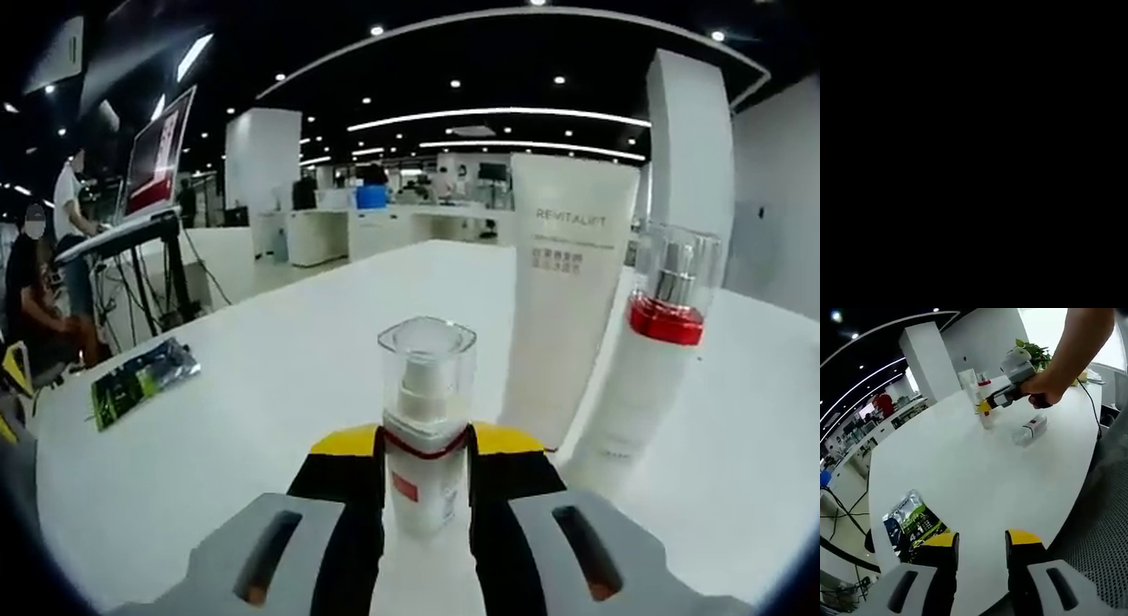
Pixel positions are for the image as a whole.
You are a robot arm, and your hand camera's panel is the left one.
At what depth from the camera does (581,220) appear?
0.104m

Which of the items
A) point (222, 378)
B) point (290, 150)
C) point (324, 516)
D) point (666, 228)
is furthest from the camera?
point (290, 150)

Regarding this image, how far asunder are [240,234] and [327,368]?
6.192 ft

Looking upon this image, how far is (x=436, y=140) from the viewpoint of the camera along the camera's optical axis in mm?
5078

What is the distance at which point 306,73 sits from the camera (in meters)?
2.894

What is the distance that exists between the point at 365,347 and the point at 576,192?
10.97 inches

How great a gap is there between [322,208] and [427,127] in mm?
3214

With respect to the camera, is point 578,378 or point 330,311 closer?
point 578,378

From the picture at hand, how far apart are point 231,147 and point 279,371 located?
5.180m

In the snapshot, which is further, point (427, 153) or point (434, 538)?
point (427, 153)

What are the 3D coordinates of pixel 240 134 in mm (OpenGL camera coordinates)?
(-2768, 2720, -3494)

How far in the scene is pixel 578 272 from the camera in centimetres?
10.9

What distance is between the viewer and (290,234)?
11.503ft

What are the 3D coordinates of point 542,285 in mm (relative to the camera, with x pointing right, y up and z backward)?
(58, 10, -119)

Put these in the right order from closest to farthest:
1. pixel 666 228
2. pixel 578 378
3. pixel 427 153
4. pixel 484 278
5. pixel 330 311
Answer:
pixel 666 228 → pixel 578 378 → pixel 330 311 → pixel 484 278 → pixel 427 153

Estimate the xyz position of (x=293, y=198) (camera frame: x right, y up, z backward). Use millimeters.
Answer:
(-1491, 1374, -3337)

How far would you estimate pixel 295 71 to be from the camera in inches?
104.24

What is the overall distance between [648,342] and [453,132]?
5971 mm

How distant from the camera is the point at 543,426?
138 millimetres

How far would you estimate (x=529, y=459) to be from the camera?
0.079 meters

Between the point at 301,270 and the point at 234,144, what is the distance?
2.672 metres

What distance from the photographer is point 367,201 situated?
288.8cm

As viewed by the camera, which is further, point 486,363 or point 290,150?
point 290,150
